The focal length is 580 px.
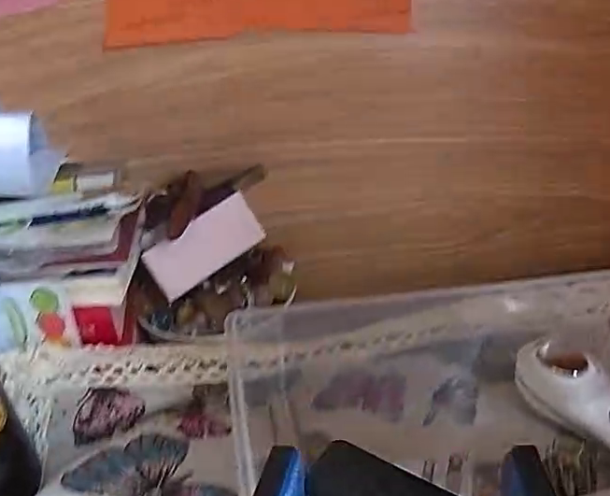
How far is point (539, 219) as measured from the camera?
45.5cm

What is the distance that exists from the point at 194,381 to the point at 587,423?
0.222m

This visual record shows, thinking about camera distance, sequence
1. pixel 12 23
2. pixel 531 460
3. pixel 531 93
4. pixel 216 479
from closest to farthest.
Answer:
pixel 531 460, pixel 216 479, pixel 12 23, pixel 531 93

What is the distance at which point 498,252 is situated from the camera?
0.461 meters

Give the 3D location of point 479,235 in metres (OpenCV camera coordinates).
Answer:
(0.142, -0.011, 0.453)

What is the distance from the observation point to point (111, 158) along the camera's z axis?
0.380 meters

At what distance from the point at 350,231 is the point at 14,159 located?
0.254 metres

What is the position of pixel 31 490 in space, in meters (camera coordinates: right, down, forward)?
(-0.158, 0.126, 0.272)

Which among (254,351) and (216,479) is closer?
(216,479)

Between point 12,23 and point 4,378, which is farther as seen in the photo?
point 12,23

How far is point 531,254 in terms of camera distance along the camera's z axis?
0.467 meters

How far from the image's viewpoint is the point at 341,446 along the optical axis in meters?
0.124

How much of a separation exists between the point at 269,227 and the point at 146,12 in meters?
0.178

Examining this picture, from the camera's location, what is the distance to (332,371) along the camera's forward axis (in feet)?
1.149

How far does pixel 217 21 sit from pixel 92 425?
0.258 metres

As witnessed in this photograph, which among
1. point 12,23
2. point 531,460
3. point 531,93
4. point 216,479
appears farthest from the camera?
point 531,93

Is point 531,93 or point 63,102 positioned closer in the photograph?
point 63,102

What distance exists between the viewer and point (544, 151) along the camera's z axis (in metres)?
0.430

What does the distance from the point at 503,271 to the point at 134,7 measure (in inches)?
14.07

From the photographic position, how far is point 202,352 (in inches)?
12.82

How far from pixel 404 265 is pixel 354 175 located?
8.8 cm

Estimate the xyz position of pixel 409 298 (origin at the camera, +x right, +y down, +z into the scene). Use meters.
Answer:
(0.064, 0.031, 0.348)

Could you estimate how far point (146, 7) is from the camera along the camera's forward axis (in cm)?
34.2
